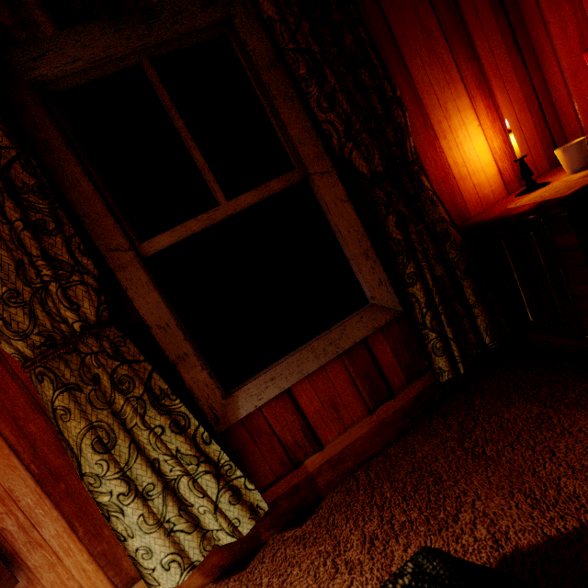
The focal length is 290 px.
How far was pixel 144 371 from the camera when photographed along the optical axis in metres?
1.12

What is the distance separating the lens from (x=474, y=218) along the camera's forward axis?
1.59 meters

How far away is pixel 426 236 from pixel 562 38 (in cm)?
139

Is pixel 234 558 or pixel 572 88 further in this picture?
pixel 572 88

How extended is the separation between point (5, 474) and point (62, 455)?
199 millimetres

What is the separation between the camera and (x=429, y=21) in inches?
60.6

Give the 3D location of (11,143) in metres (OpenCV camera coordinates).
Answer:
(-0.96, -0.51, 0.99)

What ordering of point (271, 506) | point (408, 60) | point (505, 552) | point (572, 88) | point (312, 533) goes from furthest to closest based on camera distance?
1. point (572, 88)
2. point (408, 60)
3. point (271, 506)
4. point (312, 533)
5. point (505, 552)

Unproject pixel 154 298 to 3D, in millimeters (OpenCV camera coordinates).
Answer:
(-581, 17, 1228)

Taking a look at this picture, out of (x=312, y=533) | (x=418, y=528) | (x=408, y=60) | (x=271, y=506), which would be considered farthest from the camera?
(x=408, y=60)

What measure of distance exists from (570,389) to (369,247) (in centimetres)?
111

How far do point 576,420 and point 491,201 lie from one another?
3.75 feet

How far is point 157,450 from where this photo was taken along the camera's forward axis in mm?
1115

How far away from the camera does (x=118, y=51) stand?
1.18m

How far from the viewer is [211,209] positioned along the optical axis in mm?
1305

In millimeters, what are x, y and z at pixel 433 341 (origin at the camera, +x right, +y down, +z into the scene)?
(672, 229, 1420)

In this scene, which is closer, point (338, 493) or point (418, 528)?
point (418, 528)

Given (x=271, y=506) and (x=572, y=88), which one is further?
(x=572, y=88)

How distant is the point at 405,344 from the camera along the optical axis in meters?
1.56

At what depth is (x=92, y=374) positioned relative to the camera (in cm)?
108

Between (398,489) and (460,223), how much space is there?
1373 millimetres

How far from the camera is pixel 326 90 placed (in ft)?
4.07

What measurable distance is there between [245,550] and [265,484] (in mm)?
314
